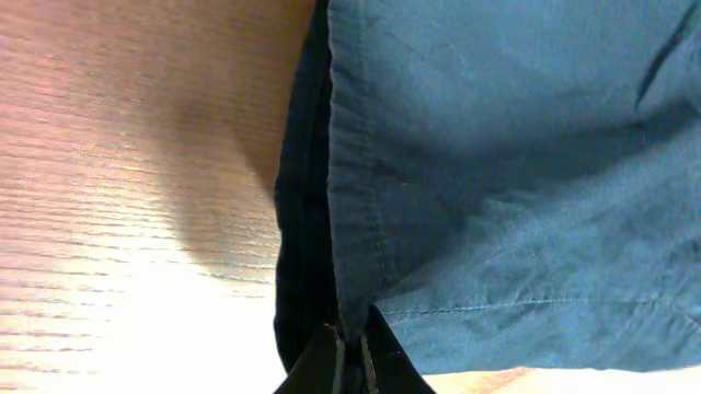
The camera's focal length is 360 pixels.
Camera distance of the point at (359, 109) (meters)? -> about 0.170 m
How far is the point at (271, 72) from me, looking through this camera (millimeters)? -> about 165 mm
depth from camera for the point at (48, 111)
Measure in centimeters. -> about 13.9 cm
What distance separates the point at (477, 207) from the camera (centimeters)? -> about 19.2 cm
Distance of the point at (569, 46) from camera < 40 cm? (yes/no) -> yes
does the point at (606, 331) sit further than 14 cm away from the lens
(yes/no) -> yes
